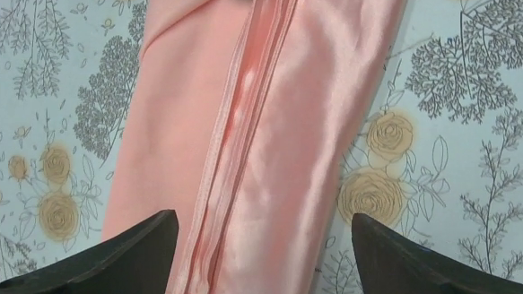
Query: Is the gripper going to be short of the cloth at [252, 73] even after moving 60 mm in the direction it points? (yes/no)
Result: yes
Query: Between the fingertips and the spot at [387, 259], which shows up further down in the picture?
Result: The spot at [387, 259] is further down in the picture.
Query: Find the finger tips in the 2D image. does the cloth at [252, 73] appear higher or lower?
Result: In the 2D image, the cloth at [252, 73] appears higher than the finger tips.
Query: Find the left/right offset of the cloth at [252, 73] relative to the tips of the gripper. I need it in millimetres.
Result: Something like 8 mm to the left.
